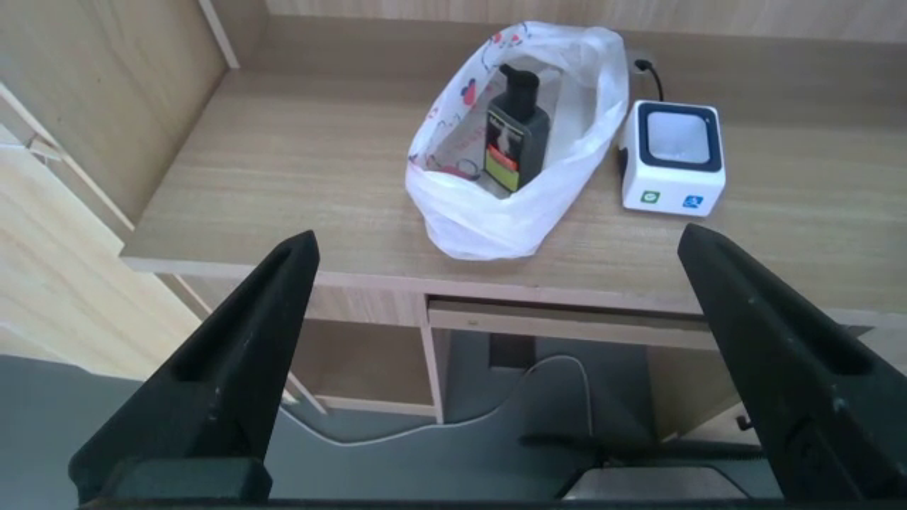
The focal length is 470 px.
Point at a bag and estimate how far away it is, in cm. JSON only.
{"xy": [483, 227], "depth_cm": 42.6}
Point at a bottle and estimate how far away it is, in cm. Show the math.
Position in the image: (517, 126)
Edges: (487, 124), (547, 134)
Apparent span = √((547 - 487)² + (134 - 124)²) = 61 px
Real span ≈ 6.2 cm
Depth = focal length · real span / apparent span = 470 · 6.2 / 61 = 47.8 cm
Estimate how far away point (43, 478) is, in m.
1.038
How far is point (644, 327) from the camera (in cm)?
53.7
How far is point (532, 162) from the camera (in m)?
0.487
